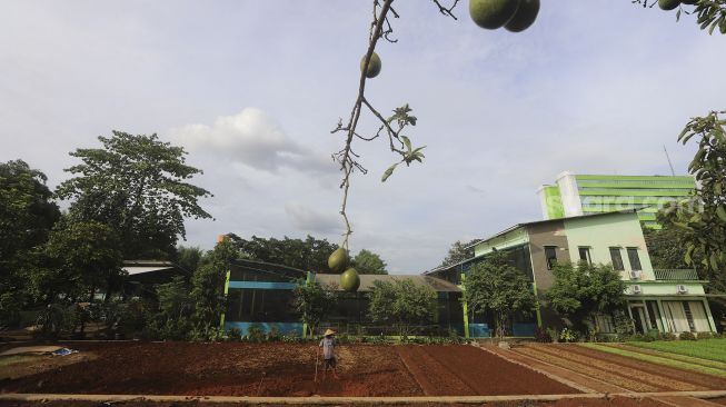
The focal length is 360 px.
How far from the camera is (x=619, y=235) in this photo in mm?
17828

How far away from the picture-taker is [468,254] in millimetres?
32375

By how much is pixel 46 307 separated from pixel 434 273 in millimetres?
19279

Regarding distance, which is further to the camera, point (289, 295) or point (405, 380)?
point (289, 295)

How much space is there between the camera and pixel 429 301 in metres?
16.2

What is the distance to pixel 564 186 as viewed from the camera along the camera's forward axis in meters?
55.4

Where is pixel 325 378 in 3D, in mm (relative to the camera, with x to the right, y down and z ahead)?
(-837, 3879, 8008)

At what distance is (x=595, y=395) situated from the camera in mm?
6852

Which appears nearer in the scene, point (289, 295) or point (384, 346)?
point (384, 346)

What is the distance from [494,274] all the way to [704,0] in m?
14.5

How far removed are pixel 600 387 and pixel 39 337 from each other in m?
17.2

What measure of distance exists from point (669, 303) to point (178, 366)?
67.7 feet

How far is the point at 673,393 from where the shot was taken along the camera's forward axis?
7094 mm

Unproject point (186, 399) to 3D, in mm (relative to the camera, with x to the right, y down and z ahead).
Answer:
(-3073, 3411, 6285)

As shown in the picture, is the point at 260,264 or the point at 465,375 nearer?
the point at 465,375

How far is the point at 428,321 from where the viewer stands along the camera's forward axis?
16.9 meters

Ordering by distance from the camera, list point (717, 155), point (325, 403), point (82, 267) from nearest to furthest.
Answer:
1. point (717, 155)
2. point (325, 403)
3. point (82, 267)

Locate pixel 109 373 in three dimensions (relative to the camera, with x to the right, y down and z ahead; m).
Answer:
(-5.78, 3.87, 8.25)

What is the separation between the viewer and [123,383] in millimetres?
7395

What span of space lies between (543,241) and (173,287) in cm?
1662

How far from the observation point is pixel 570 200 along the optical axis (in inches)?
2157

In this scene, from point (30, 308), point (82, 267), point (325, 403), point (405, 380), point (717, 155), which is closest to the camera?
point (717, 155)

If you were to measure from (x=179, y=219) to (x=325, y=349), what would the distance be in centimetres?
1673
